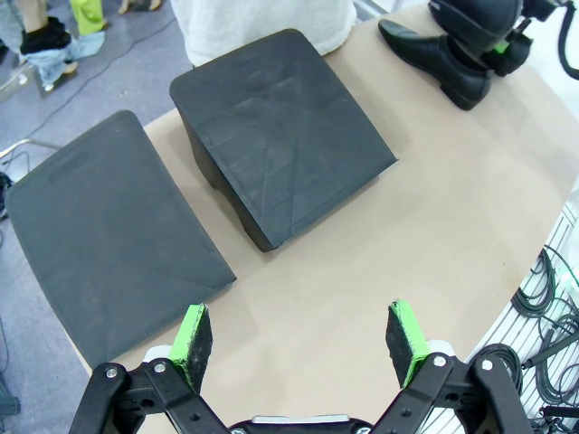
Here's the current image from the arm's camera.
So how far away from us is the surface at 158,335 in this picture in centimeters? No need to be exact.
39 centimeters
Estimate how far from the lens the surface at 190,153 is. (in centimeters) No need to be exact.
47 centimeters
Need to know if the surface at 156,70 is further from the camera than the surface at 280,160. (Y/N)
Y
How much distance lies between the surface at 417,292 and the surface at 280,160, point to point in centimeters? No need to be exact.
27 centimeters
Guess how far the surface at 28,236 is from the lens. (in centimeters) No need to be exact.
30 centimeters
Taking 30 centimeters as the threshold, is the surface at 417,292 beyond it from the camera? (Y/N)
Y
